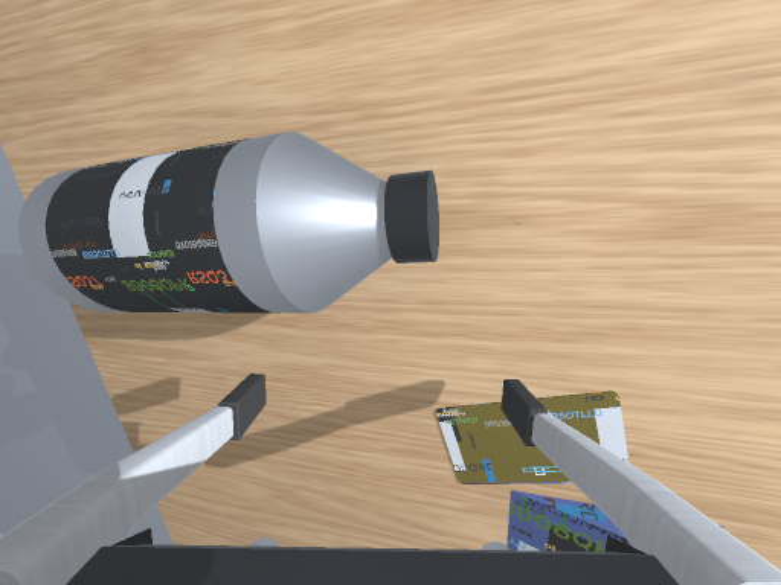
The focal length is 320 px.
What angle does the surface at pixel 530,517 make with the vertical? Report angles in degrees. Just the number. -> 73
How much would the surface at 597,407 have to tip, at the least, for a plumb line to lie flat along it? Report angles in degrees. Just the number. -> 90
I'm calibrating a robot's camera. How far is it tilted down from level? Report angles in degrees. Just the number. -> 65
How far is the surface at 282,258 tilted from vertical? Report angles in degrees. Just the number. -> 55
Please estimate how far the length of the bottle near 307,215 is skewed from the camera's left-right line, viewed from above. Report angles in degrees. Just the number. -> 6
